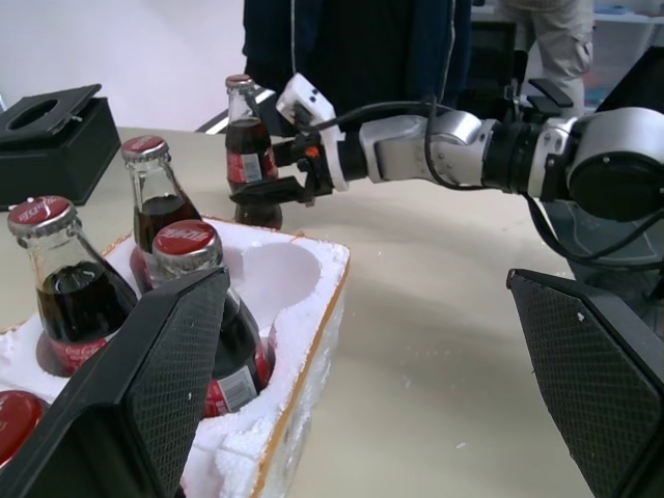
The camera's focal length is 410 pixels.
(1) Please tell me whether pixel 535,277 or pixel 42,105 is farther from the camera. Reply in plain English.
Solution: As for pixel 535,277 and pixel 42,105, the farther away is pixel 42,105.
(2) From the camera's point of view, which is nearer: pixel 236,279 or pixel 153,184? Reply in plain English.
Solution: Of pixel 236,279 and pixel 153,184, the shallower in depth is pixel 153,184.
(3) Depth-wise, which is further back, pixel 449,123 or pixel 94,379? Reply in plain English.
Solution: Between pixel 449,123 and pixel 94,379, the object deeper in the scene is pixel 449,123.
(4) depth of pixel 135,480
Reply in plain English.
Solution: From where the picture was taken, pixel 135,480 is about 61 millimetres away.
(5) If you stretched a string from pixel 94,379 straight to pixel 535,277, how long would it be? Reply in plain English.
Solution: Taking depth into account, pixel 94,379 and pixel 535,277 are 85 millimetres apart.
